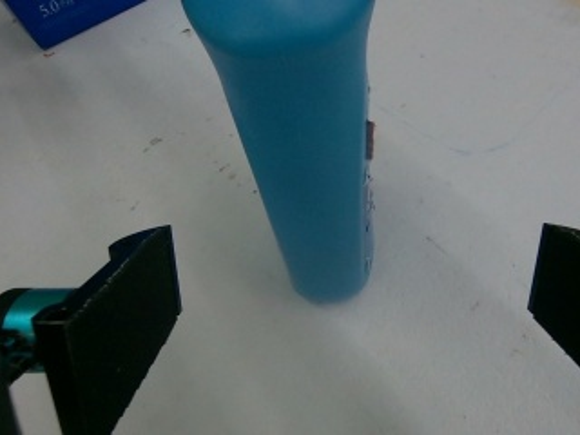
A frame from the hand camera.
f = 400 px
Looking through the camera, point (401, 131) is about 11 in away.
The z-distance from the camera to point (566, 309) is 3 in.
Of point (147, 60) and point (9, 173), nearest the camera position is point (9, 173).
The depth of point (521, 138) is 10 in.
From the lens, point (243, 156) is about 11 in away.
